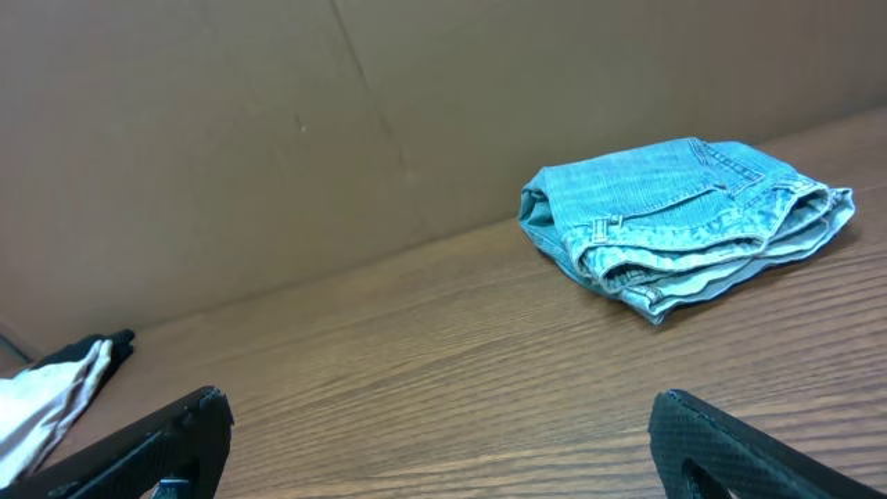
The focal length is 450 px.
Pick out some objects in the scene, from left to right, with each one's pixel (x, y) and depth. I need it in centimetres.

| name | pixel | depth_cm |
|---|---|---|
| black and white cloth | [39, 405] | 57.2 |
| folded blue denim jeans | [656, 229] | 39.0 |

